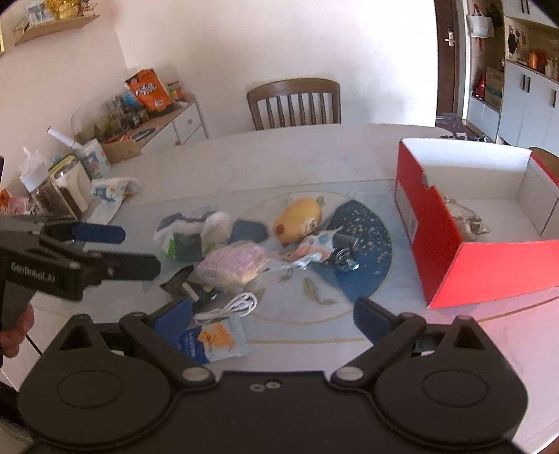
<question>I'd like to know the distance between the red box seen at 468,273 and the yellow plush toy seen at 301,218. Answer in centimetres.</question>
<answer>20.9</answer>
